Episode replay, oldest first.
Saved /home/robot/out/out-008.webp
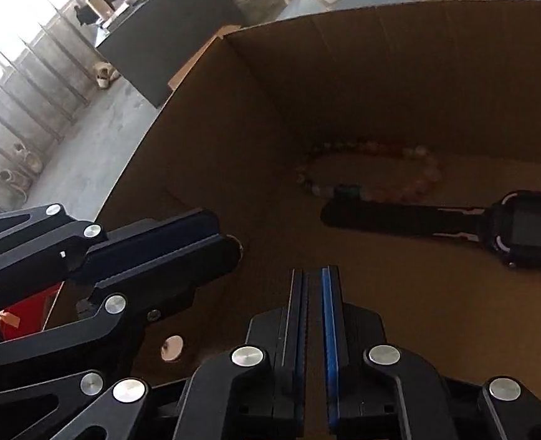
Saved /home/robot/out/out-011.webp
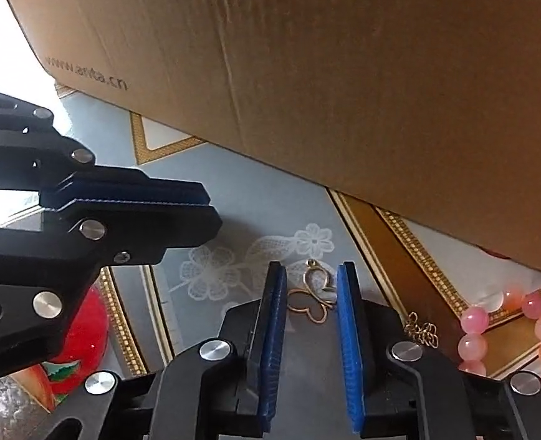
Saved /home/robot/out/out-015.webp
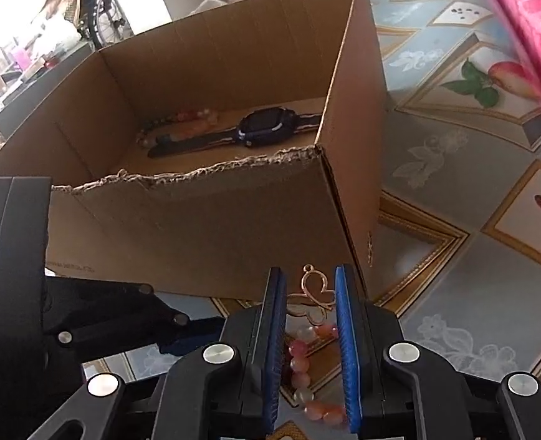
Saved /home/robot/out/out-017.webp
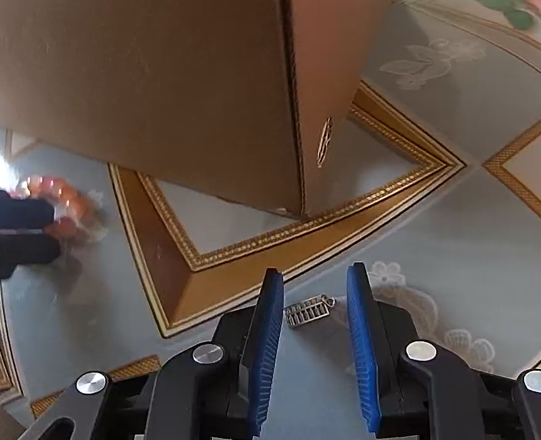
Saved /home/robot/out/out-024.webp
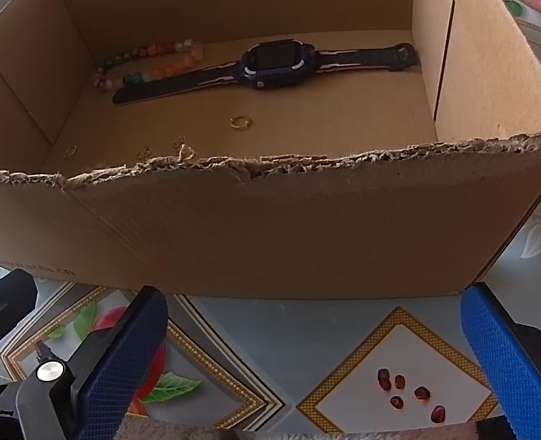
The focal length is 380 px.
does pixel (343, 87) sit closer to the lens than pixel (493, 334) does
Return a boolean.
False
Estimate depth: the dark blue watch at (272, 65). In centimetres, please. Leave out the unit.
24.6
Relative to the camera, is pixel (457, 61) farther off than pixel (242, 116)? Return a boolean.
False
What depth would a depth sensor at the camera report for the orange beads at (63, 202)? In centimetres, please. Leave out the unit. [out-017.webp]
16.6
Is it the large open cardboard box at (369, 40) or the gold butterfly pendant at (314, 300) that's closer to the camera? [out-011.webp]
large open cardboard box
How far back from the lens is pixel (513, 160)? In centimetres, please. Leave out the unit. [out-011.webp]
8.4
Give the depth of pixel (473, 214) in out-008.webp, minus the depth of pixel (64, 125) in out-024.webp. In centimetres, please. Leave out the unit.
-11.6
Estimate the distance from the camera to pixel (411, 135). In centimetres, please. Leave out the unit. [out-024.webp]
21.5
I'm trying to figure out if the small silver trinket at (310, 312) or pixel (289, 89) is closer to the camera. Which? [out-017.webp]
pixel (289, 89)
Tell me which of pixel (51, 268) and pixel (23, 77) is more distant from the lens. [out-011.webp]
pixel (23, 77)
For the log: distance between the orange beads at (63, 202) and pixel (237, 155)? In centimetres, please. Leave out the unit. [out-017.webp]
9.9
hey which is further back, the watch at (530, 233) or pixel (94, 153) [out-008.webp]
pixel (94, 153)
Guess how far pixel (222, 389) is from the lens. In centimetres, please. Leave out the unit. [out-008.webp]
7.1
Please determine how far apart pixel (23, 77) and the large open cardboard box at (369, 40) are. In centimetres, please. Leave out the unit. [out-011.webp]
23.9
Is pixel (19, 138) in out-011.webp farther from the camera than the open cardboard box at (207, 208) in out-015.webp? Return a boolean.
False
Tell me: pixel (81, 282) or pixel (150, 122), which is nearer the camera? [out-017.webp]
pixel (150, 122)
